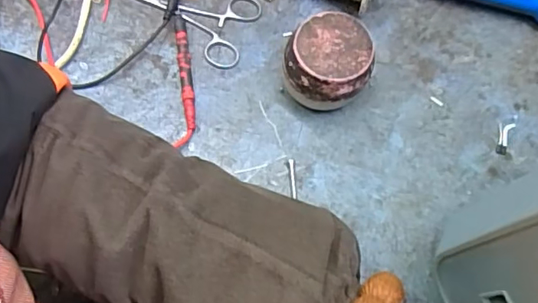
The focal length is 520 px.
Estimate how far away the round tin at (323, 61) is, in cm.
39.0
